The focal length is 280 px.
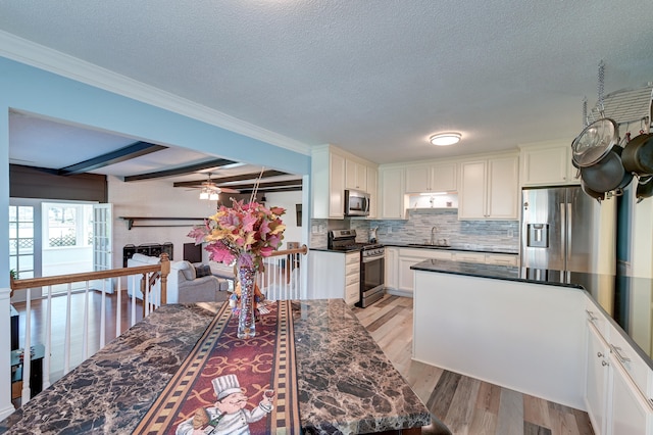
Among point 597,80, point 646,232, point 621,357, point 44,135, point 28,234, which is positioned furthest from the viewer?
point 28,234

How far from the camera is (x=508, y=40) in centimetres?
159

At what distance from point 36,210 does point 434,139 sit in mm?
7168

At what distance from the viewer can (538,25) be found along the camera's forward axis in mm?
1467

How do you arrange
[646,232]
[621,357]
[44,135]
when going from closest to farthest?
[621,357], [646,232], [44,135]

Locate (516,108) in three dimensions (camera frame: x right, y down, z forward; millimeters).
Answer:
(1743, -996, 2531)

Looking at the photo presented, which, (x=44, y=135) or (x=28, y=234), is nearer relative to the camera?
(x=44, y=135)

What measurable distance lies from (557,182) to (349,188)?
2.71 metres

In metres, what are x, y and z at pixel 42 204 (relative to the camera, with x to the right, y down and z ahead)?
(-5.62, -0.25, 5.46)

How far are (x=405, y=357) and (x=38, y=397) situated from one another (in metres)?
2.66

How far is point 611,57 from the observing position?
1.73m

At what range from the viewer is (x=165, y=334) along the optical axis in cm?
123

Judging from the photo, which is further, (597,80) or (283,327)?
(597,80)

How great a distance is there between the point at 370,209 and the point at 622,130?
3.30 m

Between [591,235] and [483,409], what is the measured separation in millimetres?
2620

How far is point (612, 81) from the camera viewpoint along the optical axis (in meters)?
2.01

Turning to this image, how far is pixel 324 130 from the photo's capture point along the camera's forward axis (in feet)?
10.7

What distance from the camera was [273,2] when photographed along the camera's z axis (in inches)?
52.6

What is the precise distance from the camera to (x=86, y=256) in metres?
6.96

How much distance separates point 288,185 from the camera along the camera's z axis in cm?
738

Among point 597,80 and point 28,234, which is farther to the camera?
point 28,234

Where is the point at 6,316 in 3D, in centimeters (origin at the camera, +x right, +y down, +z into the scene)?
(-190, 59, 164)

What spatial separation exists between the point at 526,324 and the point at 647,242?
1649mm
